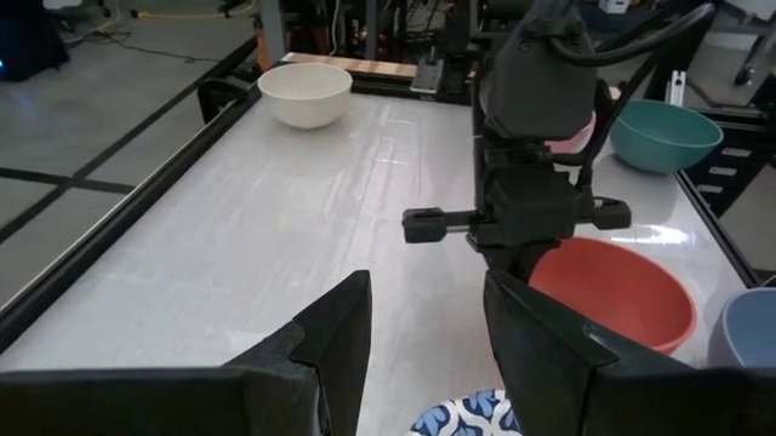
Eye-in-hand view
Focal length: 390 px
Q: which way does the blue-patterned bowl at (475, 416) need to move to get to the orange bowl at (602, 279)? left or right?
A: Right
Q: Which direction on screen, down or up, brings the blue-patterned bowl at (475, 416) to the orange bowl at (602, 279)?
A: Up
